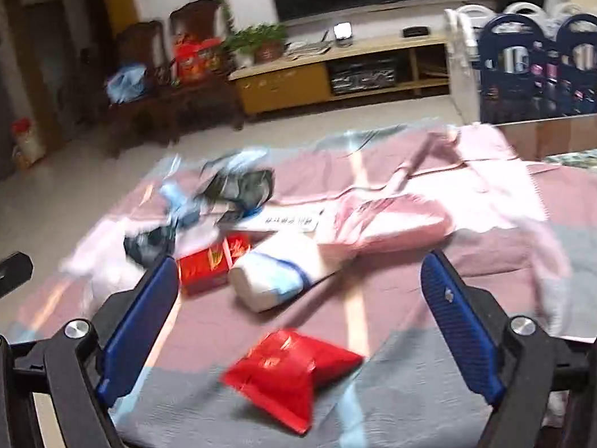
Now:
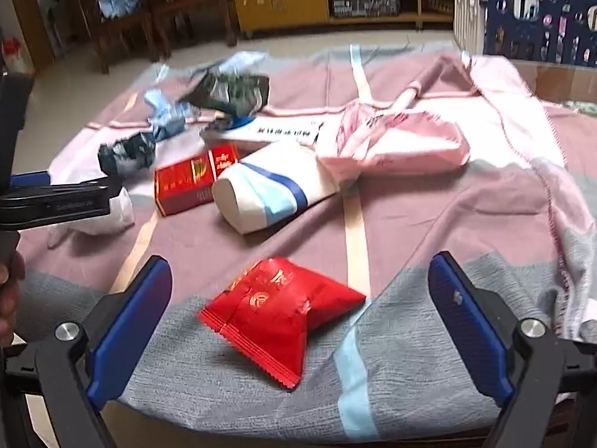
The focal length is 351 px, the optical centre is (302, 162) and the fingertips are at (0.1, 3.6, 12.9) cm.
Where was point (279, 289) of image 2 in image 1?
[288, 353]
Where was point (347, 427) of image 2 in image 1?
out of view
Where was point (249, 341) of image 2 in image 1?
[265, 397]
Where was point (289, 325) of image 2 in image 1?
[298, 382]
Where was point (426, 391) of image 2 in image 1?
[414, 427]
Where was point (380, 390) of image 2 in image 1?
[374, 428]
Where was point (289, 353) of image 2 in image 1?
[299, 405]
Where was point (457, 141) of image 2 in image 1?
[440, 216]
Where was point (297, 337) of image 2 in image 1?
[305, 391]
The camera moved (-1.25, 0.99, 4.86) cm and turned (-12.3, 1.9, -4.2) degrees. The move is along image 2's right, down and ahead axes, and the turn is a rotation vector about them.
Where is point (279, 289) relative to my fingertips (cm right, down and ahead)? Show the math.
Same point in image 1: (288, 353)
Lens distortion: too large to triangulate
Estimated depth ≈ 19.2 cm
Right of the camera ≈ -1.4 cm
Down from the camera ≈ 7.3 cm
Offset = (right, down, depth) - fingertips = (-1.4, 7.3, 19.2) - (0.1, 3.6, 12.9) = (-1.5, 3.7, 6.3) cm
Would the fingertips close on that exact spot? no
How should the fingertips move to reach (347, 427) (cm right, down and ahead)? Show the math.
Same point in image 1: out of view, so can't triangulate
Estimated depth ≈ 13.1 cm
Right of the camera ≈ 2.1 cm
Down from the camera ≈ 12.6 cm
Offset = (right, down, depth) - fingertips = (2.1, 12.6, 13.1) - (0.1, 3.6, 12.9) = (2.0, 9.0, 0.2) cm
Would the fingertips close on that exact spot? no
